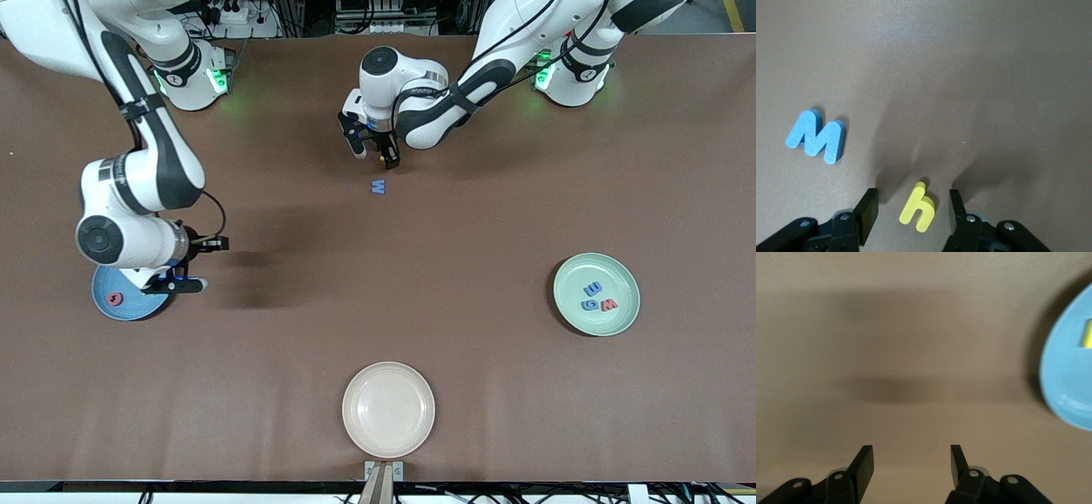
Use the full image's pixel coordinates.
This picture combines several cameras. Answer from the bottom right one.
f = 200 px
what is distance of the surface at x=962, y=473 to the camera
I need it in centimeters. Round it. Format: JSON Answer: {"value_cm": 12}
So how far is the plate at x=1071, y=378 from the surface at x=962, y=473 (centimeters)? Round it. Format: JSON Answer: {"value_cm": 20}
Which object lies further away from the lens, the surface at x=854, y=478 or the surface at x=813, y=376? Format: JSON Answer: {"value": "surface at x=813, y=376"}
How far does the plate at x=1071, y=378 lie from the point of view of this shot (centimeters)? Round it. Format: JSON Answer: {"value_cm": 24}
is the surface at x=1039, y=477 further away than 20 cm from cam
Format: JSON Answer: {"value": true}
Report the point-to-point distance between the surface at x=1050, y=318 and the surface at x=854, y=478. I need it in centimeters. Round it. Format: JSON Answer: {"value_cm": 24}
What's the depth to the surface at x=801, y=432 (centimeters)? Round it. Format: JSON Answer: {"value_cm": 30}
